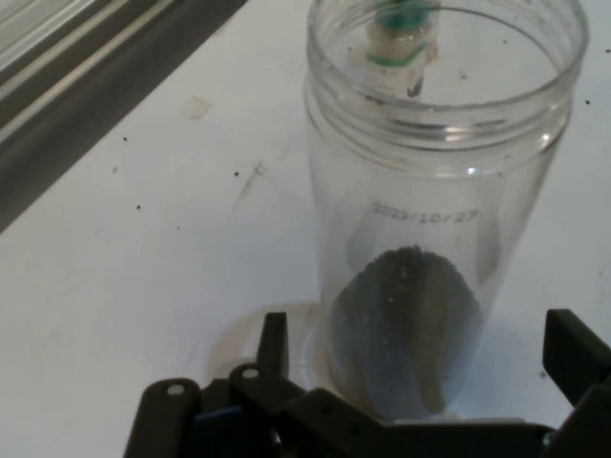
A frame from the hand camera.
Q: Depth of the spot at (105, 344) from the viewer? Roughly is fine.
A: 0.29 metres.
Q: Depth-wise, the spot at (127, 274) or the spot at (202, 148): which comes first?
A: The spot at (127, 274).
Q: please estimate depth for the spot at (184, 207)
Roughly is fine.
A: 0.34 metres.
Q: Along the camera's optical axis, how much farther is the spot at (164, 145) than the spot at (551, 409)? Roughly is fine.
A: 0.12 metres.
Q: In this picture, how far from the camera is the spot at (545, 195)? Roughly is fine.
A: 0.33 metres.
Q: how far apart the spot at (202, 148) and the spot at (127, 274)
Roughly is fine.
A: 0.10 metres.
Q: What distance is there between the spot at (545, 195) and the spot at (551, 409)? Roughly is fine.
A: 0.13 metres.
Q: I want to know how far the spot at (105, 344) is from the spot at (184, 207). Roughly is fine.
A: 0.09 metres.
